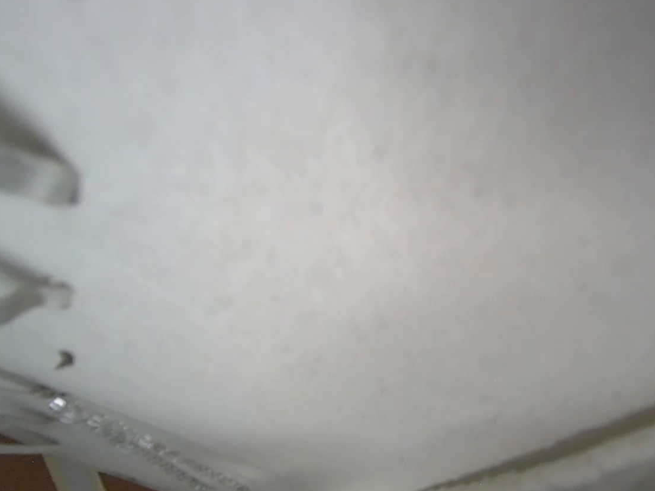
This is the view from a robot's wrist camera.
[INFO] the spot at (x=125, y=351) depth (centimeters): 6.9
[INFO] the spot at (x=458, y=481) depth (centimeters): 7.2
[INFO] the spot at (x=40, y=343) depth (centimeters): 7.6
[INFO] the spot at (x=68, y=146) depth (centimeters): 4.7
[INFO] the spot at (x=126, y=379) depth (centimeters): 8.1
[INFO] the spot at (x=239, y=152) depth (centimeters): 4.2
